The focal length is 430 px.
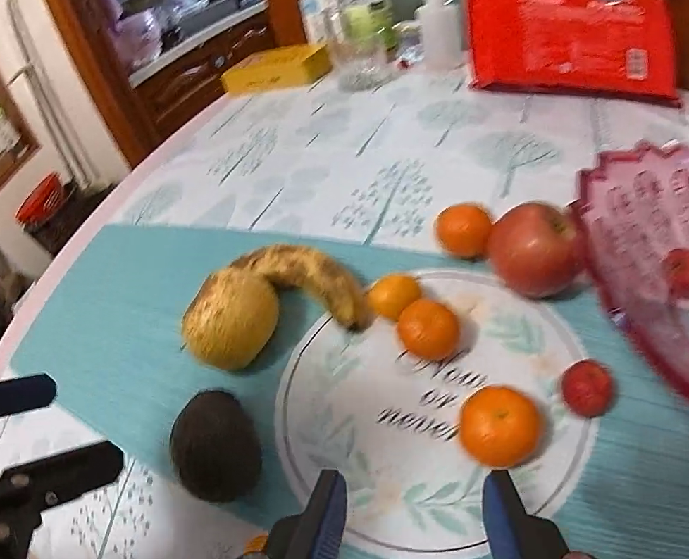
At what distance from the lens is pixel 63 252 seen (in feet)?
1.77

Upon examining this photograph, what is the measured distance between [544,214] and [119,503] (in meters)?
0.36

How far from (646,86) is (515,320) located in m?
0.43

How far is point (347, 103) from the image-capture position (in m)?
0.57

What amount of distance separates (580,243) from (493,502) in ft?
0.57

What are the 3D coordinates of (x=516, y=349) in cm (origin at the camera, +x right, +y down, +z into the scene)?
(11.0, 4.3, 25.8)

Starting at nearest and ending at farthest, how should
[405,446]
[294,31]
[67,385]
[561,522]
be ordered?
[561,522] → [405,446] → [67,385] → [294,31]

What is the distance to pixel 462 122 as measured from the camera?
1.547ft

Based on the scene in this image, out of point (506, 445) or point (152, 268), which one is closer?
point (506, 445)

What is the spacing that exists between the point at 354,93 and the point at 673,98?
457mm

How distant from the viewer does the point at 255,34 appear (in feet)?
5.59

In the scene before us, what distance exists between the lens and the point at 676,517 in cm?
15.6

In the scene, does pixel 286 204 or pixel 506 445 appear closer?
pixel 506 445

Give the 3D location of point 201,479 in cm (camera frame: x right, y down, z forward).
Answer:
(-8.1, 10.2, 20.4)

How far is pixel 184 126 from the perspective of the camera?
2.297ft

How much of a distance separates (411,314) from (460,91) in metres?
0.41

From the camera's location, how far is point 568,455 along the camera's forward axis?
0.20 m

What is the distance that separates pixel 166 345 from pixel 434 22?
0.56 metres

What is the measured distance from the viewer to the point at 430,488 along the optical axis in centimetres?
21.3

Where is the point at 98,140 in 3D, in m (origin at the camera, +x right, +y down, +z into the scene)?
(-0.903, -0.546, 1.335)

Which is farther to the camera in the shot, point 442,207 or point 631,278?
point 442,207

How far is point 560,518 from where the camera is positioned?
0.592 ft

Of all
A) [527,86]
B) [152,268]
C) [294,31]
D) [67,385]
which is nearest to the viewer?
[67,385]
